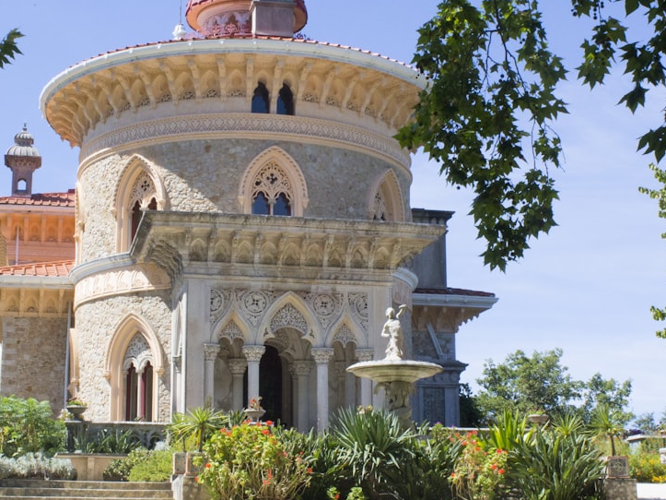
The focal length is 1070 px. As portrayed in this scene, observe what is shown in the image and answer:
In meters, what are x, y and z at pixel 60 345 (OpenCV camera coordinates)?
(-7.16, 2.50, 27.80)

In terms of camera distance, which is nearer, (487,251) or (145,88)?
(487,251)

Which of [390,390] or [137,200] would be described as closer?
[390,390]

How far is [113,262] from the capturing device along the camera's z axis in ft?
81.5

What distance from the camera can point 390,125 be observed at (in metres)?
25.9

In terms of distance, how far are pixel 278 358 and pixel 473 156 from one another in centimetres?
1603

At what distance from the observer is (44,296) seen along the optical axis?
2757 cm

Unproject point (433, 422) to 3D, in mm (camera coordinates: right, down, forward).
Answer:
(2646, 4560, 28380)

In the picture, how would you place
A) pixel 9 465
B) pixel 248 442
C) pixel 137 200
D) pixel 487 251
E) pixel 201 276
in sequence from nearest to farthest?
1. pixel 487 251
2. pixel 248 442
3. pixel 9 465
4. pixel 201 276
5. pixel 137 200

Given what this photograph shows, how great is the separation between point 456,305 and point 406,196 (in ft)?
14.7

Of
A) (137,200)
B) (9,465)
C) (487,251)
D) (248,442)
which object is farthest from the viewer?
(137,200)

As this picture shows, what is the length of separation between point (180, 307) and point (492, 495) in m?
8.51

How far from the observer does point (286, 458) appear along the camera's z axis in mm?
14635

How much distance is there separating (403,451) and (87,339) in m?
12.2

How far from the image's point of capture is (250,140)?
78.1ft

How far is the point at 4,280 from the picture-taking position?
2690 centimetres

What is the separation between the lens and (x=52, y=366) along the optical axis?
27.6 meters

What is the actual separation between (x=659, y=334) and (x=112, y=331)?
12.4 metres

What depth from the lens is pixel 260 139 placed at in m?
23.8

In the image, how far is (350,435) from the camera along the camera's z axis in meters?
15.5

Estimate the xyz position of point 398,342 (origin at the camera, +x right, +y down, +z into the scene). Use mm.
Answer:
(1175, 1667, 19337)

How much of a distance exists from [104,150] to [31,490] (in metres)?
11.0
